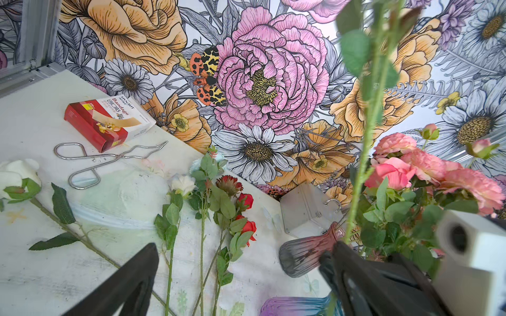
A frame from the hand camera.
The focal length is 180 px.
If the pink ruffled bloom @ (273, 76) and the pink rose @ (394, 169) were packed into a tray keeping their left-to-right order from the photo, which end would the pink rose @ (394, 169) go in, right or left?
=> right
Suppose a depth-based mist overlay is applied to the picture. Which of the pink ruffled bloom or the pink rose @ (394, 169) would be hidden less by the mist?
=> the pink rose
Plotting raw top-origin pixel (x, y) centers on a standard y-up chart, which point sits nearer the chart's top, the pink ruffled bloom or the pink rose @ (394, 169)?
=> the pink rose
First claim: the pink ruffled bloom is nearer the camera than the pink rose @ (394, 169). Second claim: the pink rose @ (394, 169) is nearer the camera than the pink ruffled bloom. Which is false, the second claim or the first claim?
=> the first claim
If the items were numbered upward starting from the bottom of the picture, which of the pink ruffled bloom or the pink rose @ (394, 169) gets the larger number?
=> the pink ruffled bloom
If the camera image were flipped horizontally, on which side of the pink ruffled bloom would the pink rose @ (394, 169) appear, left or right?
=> left
